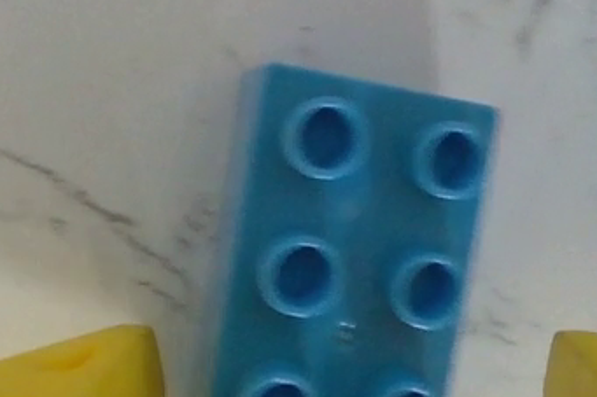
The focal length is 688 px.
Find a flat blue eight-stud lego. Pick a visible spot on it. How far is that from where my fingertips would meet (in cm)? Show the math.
Where the fingertips would meet: at (354, 364), depth ≈ 9.5 cm
Flat blue eight-stud lego: at (351, 312), depth ≈ 8.1 cm
Forward = object depth − fingertip depth = 8.1 − 9.5 = -1.4 cm
Right of the fingertips ≈ -0.1 cm
Down from the fingertips ≈ -1.1 cm
Total distance = √(forward² + right² + down²) = √((-1.4)² + (-0.1)² + (-1.1)²) = 1.8 cm
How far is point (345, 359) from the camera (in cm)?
8.0
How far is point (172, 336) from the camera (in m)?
0.098
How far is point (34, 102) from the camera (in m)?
0.091
